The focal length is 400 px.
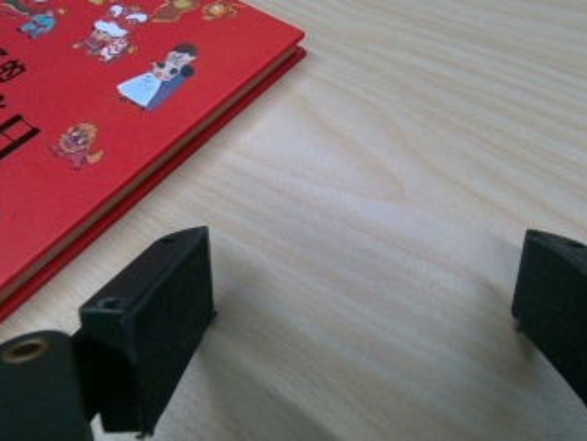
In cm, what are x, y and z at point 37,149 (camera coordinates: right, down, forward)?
(-7.4, -2.0, 12.0)

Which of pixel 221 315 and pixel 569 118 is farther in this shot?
pixel 569 118

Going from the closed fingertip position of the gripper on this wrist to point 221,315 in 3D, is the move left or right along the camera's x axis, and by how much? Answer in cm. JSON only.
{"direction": "left", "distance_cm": 3.6}

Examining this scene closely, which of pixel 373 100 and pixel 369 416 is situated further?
pixel 373 100

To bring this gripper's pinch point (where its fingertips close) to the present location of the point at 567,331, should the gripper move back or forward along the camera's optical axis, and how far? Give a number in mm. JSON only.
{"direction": "back", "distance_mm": 42}

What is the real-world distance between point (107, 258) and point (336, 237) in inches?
2.51

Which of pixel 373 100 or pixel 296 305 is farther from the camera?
pixel 373 100

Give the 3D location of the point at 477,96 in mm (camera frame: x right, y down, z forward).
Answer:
(65, -44, 135)

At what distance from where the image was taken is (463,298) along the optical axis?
0.101m

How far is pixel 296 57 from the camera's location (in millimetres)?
148

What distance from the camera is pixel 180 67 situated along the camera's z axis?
135 mm

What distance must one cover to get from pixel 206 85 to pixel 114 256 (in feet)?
0.195

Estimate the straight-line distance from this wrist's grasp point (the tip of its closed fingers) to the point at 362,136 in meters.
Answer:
0.039

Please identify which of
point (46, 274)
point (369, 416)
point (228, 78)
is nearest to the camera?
point (369, 416)

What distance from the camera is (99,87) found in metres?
0.132

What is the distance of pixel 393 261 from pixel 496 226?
0.033m

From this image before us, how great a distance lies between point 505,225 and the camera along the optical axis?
0.111 m

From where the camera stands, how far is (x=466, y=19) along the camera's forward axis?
0.157m

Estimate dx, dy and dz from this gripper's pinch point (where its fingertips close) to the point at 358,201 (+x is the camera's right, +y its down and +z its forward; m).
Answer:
(0.002, -0.012, 0.006)

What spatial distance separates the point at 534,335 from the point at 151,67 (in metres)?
0.136

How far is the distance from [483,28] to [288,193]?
109mm

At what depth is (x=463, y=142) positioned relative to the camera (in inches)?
4.96

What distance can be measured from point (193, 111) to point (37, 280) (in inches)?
2.49

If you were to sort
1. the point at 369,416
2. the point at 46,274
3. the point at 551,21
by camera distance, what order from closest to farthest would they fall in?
1. the point at 369,416
2. the point at 46,274
3. the point at 551,21

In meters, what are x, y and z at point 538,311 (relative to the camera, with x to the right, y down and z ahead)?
(0.050, 0.018, 0.077)

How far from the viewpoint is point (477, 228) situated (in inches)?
4.35

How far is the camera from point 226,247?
0.371 feet
